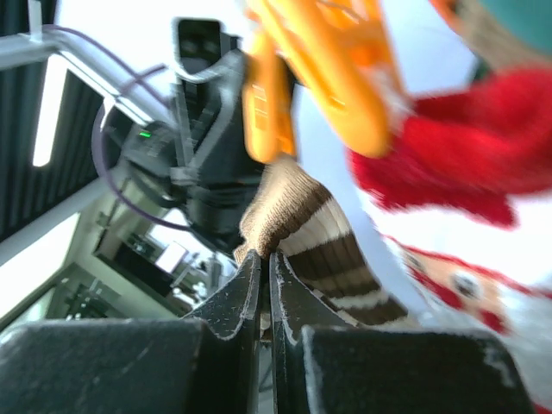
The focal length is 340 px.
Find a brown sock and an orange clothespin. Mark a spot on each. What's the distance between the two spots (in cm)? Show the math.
Brown sock: pixel (294, 216), depth ~ 13.7 cm
Orange clothespin: pixel (267, 101), depth ~ 14.6 cm
Difference across the image ~ 5.1 cm
Depth difference = 14.6 - 13.7 = 0.9 cm
Straight-line distance = sqrt(difference across the image**2 + depth difference**2) = sqrt(5.1**2 + 0.9**2) = 5.2 cm
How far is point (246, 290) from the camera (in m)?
0.10
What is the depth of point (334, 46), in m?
0.08
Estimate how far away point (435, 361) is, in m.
0.03
